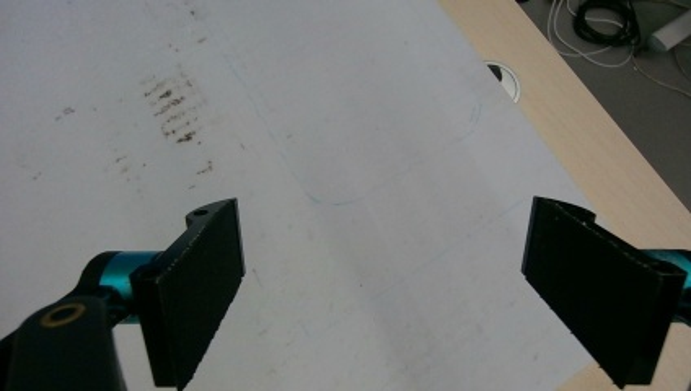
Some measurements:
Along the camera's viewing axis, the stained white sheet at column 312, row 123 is 0.302 metres out.
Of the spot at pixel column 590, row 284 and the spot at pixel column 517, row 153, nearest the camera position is the spot at pixel column 590, row 284.
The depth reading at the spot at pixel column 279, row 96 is 0.307 metres.
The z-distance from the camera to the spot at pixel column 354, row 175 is 0.292 metres.
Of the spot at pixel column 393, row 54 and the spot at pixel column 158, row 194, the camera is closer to the spot at pixel column 158, row 194.
